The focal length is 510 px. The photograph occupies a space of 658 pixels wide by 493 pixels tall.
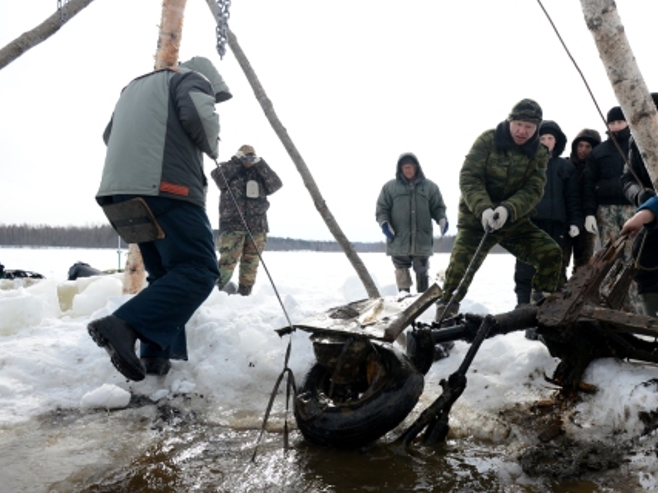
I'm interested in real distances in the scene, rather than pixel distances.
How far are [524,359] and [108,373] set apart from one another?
8.49ft

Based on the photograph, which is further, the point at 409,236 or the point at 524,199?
the point at 409,236

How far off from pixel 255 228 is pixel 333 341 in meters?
4.88

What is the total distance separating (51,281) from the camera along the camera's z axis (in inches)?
241

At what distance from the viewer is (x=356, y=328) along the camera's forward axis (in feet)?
7.25

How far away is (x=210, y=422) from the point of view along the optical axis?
8.81 ft

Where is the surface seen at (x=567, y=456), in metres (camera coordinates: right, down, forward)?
(0.96, 0.85, 1.96)

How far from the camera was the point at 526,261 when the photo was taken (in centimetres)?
411

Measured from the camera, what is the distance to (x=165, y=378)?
3.21 metres

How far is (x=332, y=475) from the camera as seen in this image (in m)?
1.94

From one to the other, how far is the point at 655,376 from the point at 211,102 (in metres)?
2.80

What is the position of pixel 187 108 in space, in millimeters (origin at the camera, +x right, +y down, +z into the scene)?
(-811, -799, 3087)

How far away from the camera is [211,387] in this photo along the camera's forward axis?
3.22 m

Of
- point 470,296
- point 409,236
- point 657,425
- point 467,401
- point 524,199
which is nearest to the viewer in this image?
point 657,425

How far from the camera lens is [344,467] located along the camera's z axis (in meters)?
2.00

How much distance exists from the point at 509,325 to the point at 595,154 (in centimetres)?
329

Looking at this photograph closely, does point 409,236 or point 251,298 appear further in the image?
point 409,236

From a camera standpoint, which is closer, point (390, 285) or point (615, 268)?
point (615, 268)

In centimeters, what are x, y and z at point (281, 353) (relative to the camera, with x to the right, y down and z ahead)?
(-32, 75, 360)

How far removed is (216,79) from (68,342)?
198 centimetres

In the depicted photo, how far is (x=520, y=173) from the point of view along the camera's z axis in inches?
165

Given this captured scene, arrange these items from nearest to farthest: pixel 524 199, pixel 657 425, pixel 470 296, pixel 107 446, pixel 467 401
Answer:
pixel 657 425, pixel 107 446, pixel 467 401, pixel 524 199, pixel 470 296

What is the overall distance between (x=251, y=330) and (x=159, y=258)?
0.90 metres
